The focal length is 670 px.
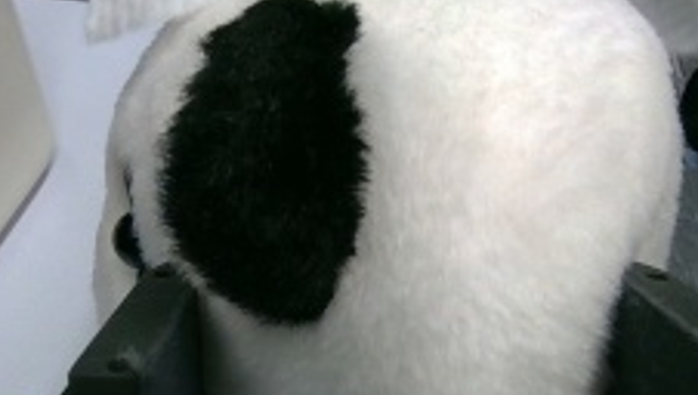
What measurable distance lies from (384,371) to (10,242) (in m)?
0.318

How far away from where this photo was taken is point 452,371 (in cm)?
7.5

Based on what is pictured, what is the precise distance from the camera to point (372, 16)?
103 millimetres

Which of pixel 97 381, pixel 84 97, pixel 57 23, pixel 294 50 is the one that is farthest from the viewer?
pixel 57 23

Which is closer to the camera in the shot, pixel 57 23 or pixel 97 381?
pixel 97 381

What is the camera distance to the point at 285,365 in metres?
0.077

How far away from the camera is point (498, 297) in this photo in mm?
76

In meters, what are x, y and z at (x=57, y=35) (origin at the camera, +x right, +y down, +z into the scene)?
(-0.195, -0.108, 0.456)

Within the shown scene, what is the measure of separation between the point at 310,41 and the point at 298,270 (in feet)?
0.127

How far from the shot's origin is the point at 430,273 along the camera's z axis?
0.075 metres

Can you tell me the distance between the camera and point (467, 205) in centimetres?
7.7

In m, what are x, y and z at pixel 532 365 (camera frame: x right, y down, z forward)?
(0.021, 0.020, 0.077)

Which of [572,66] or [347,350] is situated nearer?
[347,350]

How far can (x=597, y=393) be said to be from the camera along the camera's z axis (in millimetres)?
81

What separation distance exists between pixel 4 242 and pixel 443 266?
323 millimetres

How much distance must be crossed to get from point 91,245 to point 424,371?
30.0cm

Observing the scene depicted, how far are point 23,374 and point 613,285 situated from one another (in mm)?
281

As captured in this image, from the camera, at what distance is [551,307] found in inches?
3.07

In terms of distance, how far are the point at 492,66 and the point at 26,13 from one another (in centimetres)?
45.7

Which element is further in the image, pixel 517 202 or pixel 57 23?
pixel 57 23

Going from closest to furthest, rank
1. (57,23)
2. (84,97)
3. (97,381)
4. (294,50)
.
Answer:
(97,381) < (294,50) < (84,97) < (57,23)

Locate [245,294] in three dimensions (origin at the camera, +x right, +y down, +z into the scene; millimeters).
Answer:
(-12, 12, 78)

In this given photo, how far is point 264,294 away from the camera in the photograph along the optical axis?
7.7 centimetres
